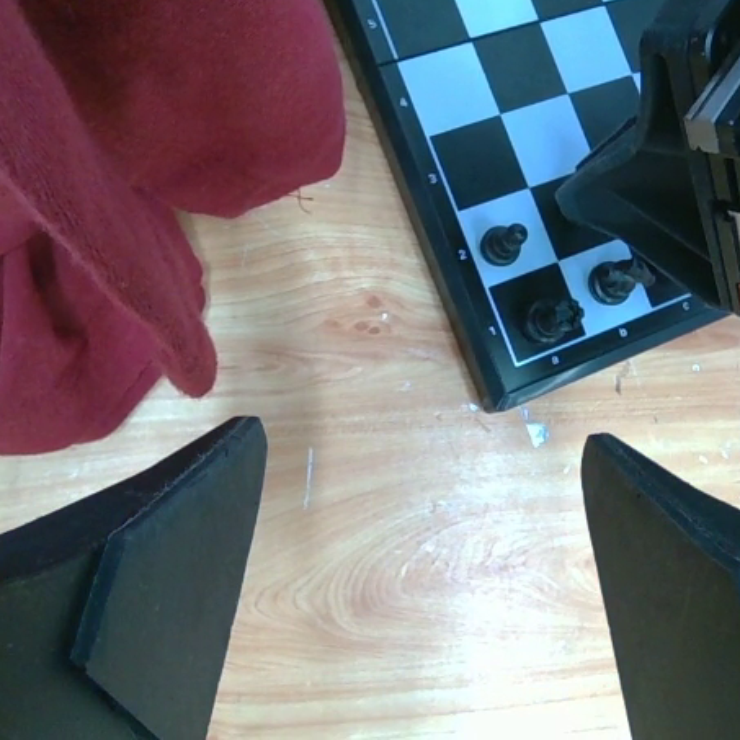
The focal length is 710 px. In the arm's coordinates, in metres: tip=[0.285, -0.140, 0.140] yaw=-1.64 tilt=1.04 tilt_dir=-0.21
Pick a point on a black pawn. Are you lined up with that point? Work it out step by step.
Black pawn: pixel (557, 314)
Spot straight below the gripper: (349, 449)
Gap right in the picture: about 0.075 m
Gap up in the picture: about 0.052 m
Picture right, in the arm's axes = (cos(yaw), sin(yaw)) = (cos(-1.64), sin(-1.64)) = (-0.069, -0.998)
Picture up, in the arm's axes = (-sin(yaw), cos(yaw)) = (0.998, -0.069)
Move = gap right * picture right + gap up * picture up = 0.075 * (-0.069, -0.998) + 0.052 * (0.998, -0.069) = (0.047, -0.078) m
Target = tip + move = (0.285, -0.140) + (0.047, -0.078) = (0.332, -0.218) m
Length of the move = sqrt(0.047^2 + (-0.078)^2) = 0.091 m
Lined up (within 0.02 m)? 0.091 >= 0.02, so no
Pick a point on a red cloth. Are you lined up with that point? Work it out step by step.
Red cloth: pixel (124, 126)
Spot straight below the gripper: (349, 449)
Gap right in the picture: about -0.066 m
Gap up in the picture: about 0.068 m
Picture right, in the arm's axes = (cos(yaw), sin(yaw)) = (cos(-1.64), sin(-1.64)) = (-0.069, -0.998)
Picture up, in the arm's axes = (-sin(yaw), cos(yaw)) = (0.998, -0.069)
Move = gap right * picture right + gap up * picture up = -0.066 * (-0.069, -0.998) + 0.068 * (0.998, -0.069) = (0.072, 0.061) m
Target = tip + move = (0.285, -0.140) + (0.072, 0.061) = (0.357, -0.079) m
Length of the move = sqrt(0.072^2 + 0.061^2) = 0.094 m
Lined up (within 0.02 m)? 0.094 >= 0.02, so no
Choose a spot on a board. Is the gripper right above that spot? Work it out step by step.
Board: pixel (490, 38)
Spot straight below the gripper: (349, 449)
Gap right in the picture: about 0.049 m
Gap up in the picture: about 0.166 m
Picture right, in the arm's axes = (cos(yaw), sin(yaw)) = (cos(-1.64), sin(-1.64)) = (-0.069, -0.998)
Picture up, in the arm's axes = (-sin(yaw), cos(yaw)) = (0.998, -0.069)
Move = gap right * picture right + gap up * picture up = 0.049 * (-0.069, -0.998) + 0.166 * (0.998, -0.069) = (0.162, -0.060) m
Target = tip + move = (0.285, -0.140) + (0.162, -0.060) = (0.447, -0.200) m
Length of the move = sqrt(0.162^2 + (-0.060)^2) = 0.173 m
Lined up (within 0.02 m)? 0.173 >= 0.02, so no
